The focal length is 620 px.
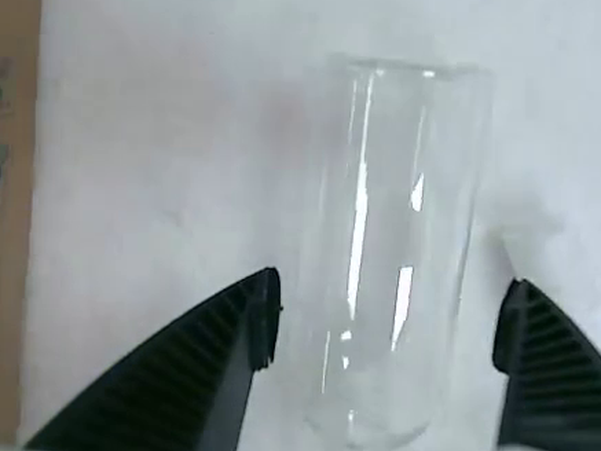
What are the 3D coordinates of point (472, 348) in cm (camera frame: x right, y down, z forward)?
(5.1, 3.6, 18.5)

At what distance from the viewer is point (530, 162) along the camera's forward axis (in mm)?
169

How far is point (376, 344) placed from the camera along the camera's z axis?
18.6 centimetres

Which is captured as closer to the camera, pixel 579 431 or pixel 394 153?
pixel 579 431

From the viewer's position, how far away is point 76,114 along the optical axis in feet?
0.571

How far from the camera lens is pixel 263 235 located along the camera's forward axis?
0.591 feet

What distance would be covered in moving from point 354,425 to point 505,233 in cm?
7.5

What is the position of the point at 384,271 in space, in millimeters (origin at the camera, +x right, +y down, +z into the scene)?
(24, 13, 179)

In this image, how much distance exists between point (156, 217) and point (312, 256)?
0.047 m

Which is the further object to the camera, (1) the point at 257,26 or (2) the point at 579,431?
(1) the point at 257,26

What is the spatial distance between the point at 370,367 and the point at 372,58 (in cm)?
9.1

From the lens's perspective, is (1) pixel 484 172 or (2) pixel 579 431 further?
(1) pixel 484 172

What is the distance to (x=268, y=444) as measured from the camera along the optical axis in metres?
0.199

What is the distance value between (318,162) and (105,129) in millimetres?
61

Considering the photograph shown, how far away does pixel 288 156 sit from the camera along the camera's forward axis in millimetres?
173

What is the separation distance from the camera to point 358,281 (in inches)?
7.13

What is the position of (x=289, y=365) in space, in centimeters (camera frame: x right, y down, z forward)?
(-0.3, 4.2, 19.2)

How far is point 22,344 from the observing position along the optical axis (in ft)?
0.640

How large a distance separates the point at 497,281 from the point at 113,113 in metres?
0.119

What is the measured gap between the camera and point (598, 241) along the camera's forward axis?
174 mm
